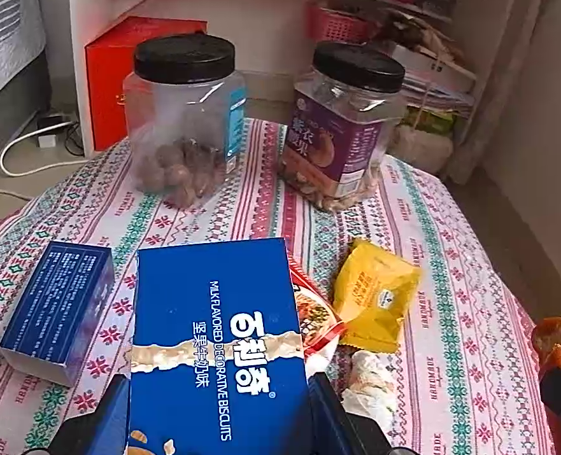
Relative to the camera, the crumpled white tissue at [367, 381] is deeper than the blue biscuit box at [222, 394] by 148 mm.
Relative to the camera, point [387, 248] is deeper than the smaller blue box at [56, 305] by 168 mm.
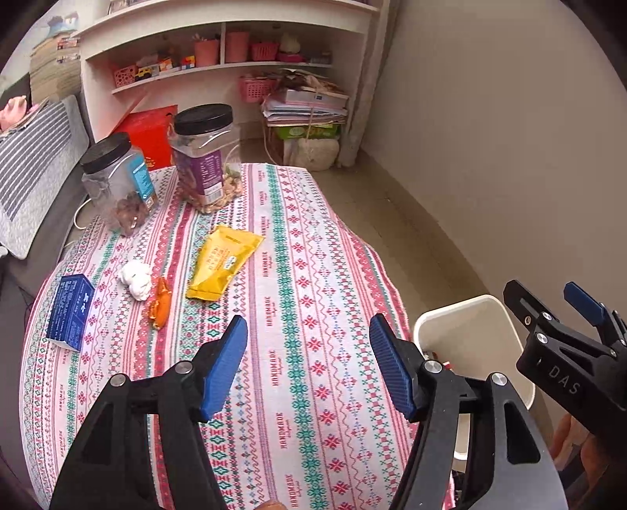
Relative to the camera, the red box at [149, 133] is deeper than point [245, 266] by 308 mm.
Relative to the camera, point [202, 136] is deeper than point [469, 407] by 227 mm.
